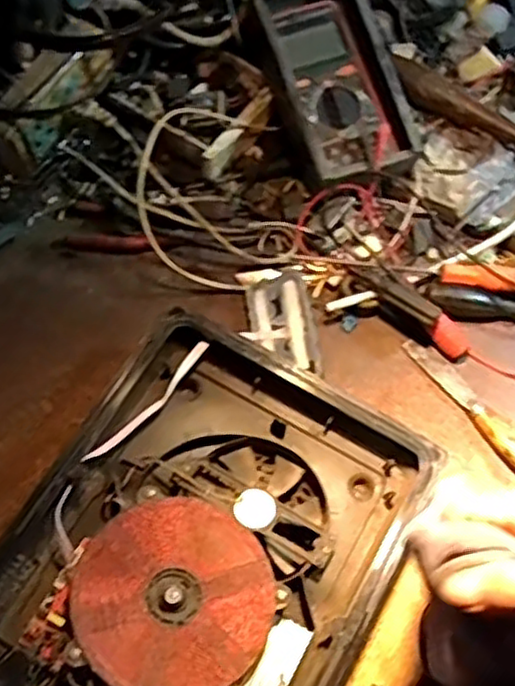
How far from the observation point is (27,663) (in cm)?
48.1

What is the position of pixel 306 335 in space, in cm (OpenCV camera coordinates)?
(4.2, -0.5, 63.0)

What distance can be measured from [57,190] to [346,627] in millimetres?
486

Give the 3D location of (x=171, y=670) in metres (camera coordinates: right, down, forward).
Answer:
(-0.061, 0.232, 0.482)

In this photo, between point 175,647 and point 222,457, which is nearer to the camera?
point 175,647

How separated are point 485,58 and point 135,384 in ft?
1.634

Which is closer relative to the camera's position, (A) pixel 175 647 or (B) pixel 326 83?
(A) pixel 175 647

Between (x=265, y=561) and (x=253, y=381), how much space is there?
0.156m

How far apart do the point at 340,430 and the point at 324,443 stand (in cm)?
1.8

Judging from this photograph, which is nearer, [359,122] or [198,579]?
[198,579]

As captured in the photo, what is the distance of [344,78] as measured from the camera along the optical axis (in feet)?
2.325

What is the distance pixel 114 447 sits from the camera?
0.568 meters

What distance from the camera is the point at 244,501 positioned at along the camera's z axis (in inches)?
21.57

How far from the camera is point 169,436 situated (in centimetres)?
59.4

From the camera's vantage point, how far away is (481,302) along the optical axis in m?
0.674

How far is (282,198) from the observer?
71.0 cm

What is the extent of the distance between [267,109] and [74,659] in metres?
0.550

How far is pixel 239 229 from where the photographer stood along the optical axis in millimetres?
704

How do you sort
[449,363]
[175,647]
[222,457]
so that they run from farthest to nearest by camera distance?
1. [449,363]
2. [222,457]
3. [175,647]

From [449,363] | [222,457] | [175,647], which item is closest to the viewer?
[175,647]

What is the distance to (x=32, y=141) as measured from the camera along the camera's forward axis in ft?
1.997

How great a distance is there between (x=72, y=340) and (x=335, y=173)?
0.281m

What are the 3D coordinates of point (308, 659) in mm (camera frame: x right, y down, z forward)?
(39, 237, 515)
